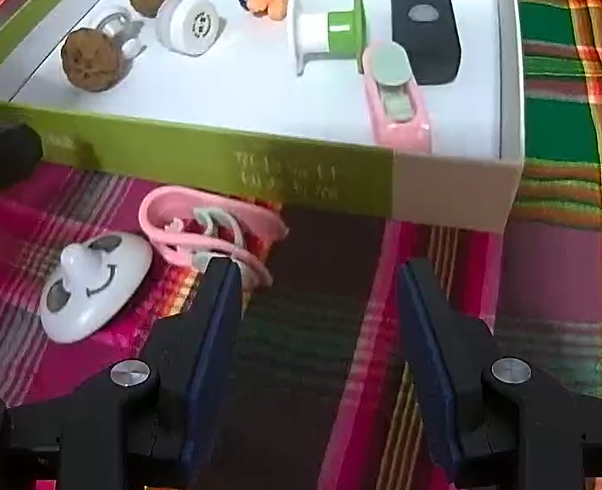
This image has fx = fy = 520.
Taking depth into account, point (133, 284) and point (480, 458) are 110 millimetres apart.
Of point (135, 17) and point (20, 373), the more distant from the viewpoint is point (135, 17).
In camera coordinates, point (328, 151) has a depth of 147 millimetres.
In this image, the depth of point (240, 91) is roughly 214 millimetres.
